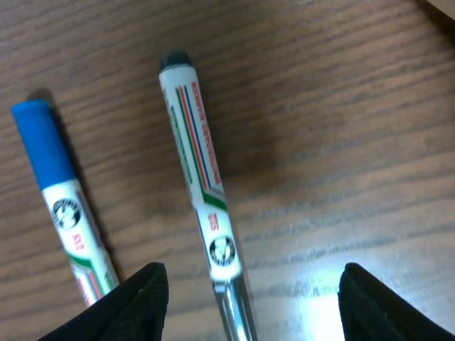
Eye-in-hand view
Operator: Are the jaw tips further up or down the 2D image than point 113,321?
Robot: up
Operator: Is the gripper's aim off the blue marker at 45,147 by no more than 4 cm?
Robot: no
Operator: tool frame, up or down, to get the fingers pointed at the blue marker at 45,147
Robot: up
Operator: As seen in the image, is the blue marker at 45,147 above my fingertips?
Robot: yes
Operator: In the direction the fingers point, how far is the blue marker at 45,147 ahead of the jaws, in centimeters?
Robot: 5.3 cm
